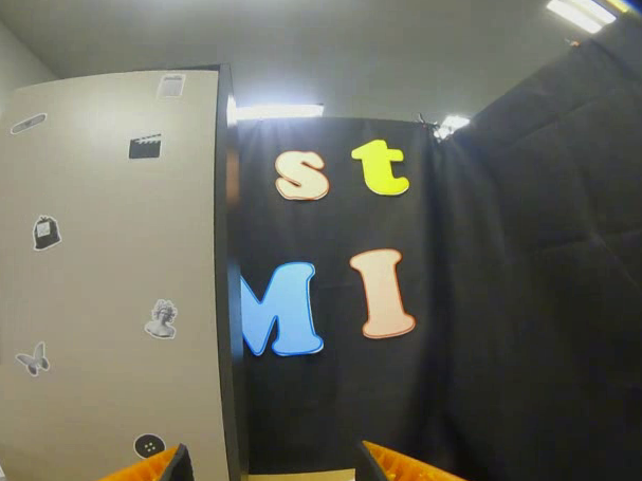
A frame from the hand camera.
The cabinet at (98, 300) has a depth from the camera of thirty-two centimetres.
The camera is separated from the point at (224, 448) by thirty-two centimetres.
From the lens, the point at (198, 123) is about forty-two centimetres away.
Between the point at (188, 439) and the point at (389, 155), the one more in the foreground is the point at (188, 439).
